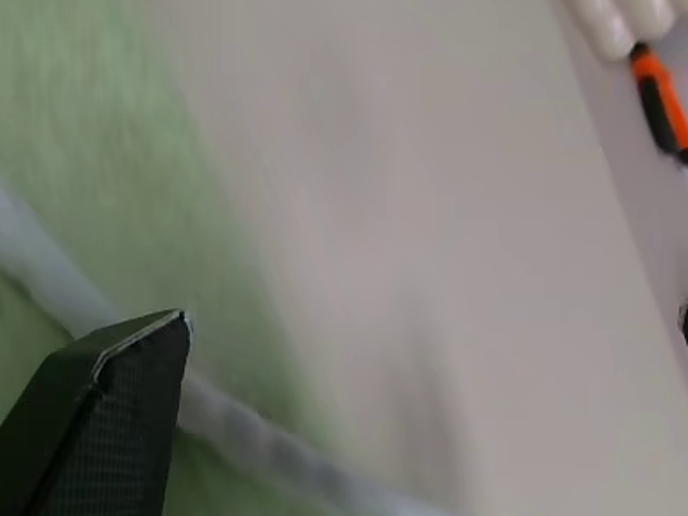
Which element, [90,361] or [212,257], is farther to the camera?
[212,257]

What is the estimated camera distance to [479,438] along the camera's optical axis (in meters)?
0.200

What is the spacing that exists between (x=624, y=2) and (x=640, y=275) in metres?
0.195

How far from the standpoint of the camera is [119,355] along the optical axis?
0.250ft

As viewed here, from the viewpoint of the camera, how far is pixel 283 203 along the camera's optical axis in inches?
6.81

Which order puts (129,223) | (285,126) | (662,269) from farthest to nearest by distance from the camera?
1. (662,269)
2. (285,126)
3. (129,223)

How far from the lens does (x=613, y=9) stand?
473 millimetres

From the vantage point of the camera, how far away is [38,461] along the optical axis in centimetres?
6.1

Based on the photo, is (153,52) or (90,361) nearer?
(90,361)

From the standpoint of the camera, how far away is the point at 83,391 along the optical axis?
6.9cm

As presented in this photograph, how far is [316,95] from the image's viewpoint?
0.677 feet

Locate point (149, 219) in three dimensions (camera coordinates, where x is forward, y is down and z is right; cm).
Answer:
(13.4, -0.7, -3.6)

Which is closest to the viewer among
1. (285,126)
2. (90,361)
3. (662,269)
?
(90,361)

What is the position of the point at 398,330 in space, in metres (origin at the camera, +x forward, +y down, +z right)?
(0.192, 0.020, 0.015)

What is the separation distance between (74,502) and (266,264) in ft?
0.319

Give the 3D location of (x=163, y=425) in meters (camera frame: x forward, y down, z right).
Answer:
(0.087, 0.021, -0.022)

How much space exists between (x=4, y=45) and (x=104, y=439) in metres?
0.083

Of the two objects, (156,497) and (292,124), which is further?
(292,124)

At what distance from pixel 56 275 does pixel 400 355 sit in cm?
10.1

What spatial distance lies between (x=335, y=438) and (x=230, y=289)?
0.039 metres

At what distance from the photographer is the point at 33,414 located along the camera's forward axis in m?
0.066

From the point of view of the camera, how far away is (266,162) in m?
0.174
